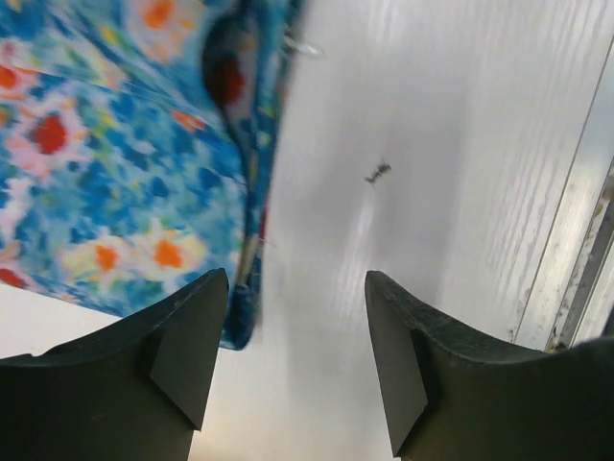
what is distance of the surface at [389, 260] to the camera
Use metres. 0.171 m
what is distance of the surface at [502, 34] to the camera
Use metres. 0.131 m
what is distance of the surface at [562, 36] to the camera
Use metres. 0.126 m
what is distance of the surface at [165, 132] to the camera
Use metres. 0.173 m
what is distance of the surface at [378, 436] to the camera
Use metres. 0.203 m
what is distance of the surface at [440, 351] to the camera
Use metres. 0.068 m
